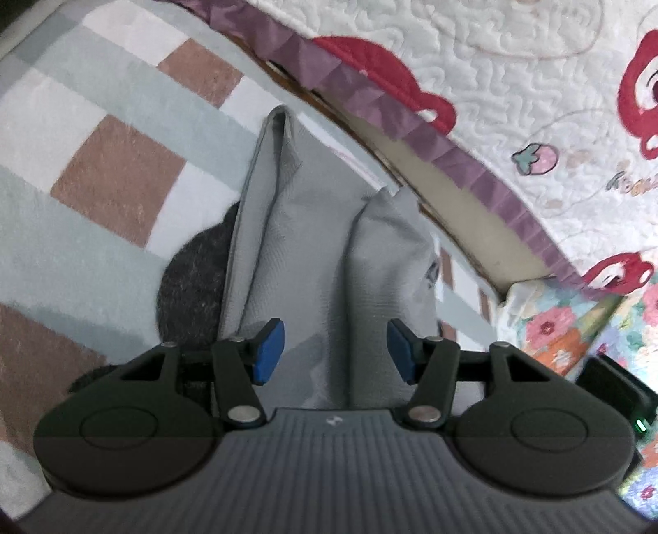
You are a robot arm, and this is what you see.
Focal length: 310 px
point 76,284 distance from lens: 4.5 inches
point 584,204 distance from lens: 15.4 inches
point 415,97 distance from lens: 12.3 inches
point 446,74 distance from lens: 11.2 inches
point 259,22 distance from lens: 9.7 inches
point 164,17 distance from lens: 7.6 inches
